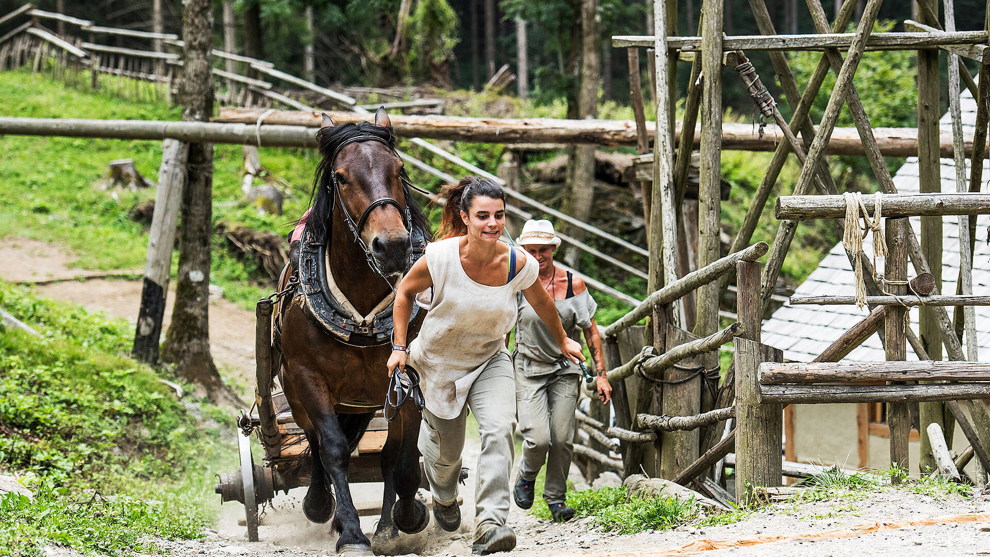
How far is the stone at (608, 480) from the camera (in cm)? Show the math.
Edge pixels: (591, 484), (622, 481)
Real size ≈ 28.0 cm
Apparent size = √((622 − 591)² + (484 − 481)²) = 31 px
Focal length ≈ 1640 px
Distance from the camera = focal length × real size ÷ apparent size = 1640 × 28.0 ÷ 31 = 1481.3 cm
